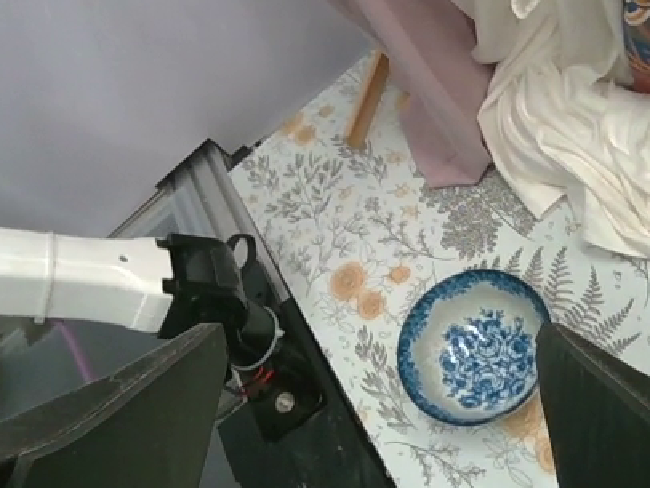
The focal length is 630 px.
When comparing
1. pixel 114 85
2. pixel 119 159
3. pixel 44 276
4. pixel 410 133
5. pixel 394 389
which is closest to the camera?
pixel 44 276

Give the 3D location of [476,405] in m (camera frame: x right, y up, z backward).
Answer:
(0.114, -0.122, -0.464)

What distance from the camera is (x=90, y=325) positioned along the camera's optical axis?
80.8cm

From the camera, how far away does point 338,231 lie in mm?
650

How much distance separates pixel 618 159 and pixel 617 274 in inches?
3.52

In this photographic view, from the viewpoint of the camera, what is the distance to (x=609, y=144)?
1.500 feet

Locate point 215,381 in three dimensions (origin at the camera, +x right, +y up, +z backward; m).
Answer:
(-0.025, -0.031, -0.145)

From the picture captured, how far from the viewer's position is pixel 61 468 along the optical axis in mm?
78

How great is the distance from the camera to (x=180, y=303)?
0.51 meters

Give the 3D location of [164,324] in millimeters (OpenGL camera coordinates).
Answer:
(-127, -64, -515)

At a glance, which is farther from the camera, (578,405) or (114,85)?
(114,85)

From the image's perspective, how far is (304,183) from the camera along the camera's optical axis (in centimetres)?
71.4

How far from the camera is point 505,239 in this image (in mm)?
540

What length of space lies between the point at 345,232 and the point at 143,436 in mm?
546

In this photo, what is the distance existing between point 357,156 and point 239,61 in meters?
0.21

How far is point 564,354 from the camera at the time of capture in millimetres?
122

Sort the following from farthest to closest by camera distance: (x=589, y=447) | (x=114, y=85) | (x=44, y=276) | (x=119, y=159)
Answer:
(x=119, y=159) → (x=114, y=85) → (x=44, y=276) → (x=589, y=447)

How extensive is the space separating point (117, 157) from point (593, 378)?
2.571 ft

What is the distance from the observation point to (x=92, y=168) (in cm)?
81.3

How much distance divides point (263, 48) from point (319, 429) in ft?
1.54

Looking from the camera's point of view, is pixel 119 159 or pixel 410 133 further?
pixel 119 159

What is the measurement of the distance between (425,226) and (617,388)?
1.647ft
